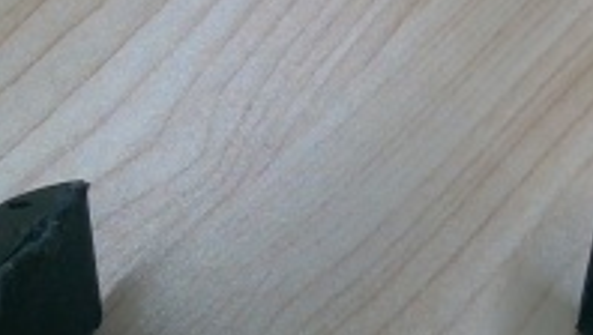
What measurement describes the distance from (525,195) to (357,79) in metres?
0.04

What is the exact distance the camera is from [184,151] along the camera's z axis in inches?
4.56

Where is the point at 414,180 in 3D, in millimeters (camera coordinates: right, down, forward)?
(20, 3, 113)

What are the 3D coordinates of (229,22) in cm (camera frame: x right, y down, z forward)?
(-1.3, -2.8, 13.1)

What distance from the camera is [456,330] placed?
3.91 inches

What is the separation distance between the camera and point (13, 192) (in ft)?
0.36

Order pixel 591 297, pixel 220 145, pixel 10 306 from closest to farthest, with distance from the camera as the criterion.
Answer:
pixel 10 306
pixel 591 297
pixel 220 145

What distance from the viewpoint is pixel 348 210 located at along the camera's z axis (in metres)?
0.11

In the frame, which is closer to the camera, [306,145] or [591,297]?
[591,297]

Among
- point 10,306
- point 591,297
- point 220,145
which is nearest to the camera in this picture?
point 10,306

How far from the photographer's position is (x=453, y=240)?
10.7cm

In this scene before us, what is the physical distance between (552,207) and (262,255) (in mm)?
50

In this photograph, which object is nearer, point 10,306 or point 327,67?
point 10,306

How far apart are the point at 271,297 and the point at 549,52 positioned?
0.239 feet

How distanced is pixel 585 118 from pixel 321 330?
6.3 cm

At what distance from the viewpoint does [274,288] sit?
0.10 m

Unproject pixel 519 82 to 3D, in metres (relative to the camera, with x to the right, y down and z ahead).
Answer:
(0.042, -0.016, 0.124)

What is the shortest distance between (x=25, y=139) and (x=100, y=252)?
0.03 metres

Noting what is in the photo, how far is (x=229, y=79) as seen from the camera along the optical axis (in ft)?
0.41

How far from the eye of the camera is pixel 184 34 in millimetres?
129

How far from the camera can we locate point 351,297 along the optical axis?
0.10 metres

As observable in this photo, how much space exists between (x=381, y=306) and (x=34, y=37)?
0.08 meters
